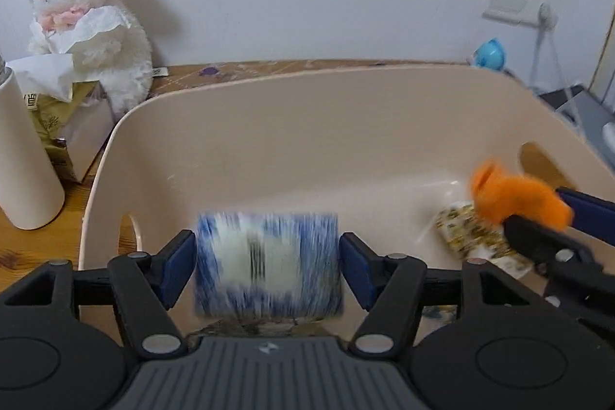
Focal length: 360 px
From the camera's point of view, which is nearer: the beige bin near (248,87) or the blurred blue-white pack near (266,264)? blurred blue-white pack
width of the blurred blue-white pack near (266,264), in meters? 0.05
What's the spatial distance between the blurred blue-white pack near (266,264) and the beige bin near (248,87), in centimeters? 13
